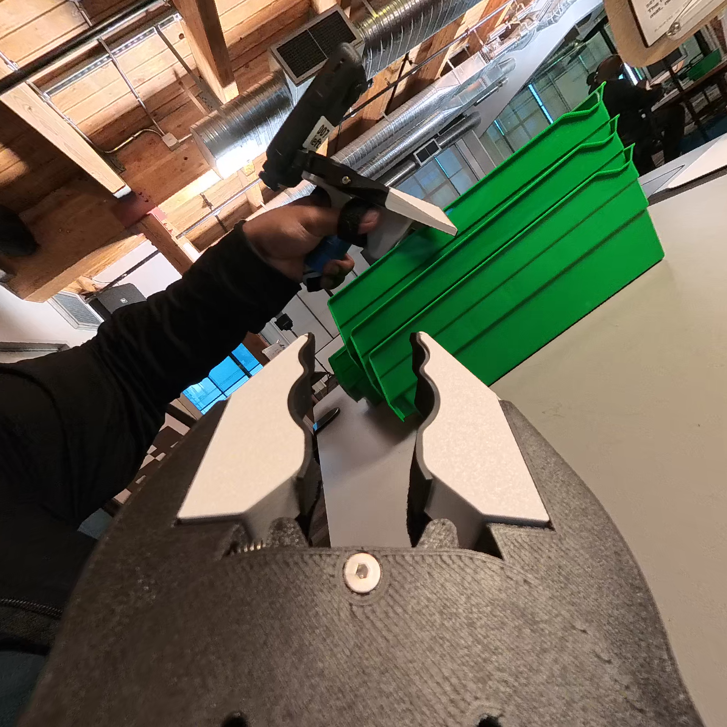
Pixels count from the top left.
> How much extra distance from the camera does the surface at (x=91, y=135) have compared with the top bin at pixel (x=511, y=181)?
88.7 in
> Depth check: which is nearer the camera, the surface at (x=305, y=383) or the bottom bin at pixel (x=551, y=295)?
the surface at (x=305, y=383)
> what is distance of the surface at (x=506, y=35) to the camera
192.0 in
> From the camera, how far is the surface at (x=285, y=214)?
11.5 in
